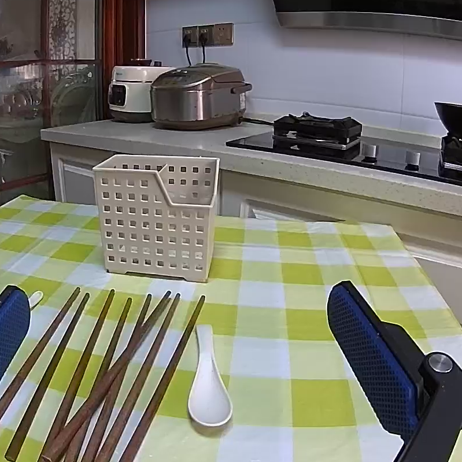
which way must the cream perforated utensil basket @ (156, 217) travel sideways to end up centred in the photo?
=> Right.
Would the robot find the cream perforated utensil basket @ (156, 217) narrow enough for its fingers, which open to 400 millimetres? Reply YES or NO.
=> YES.
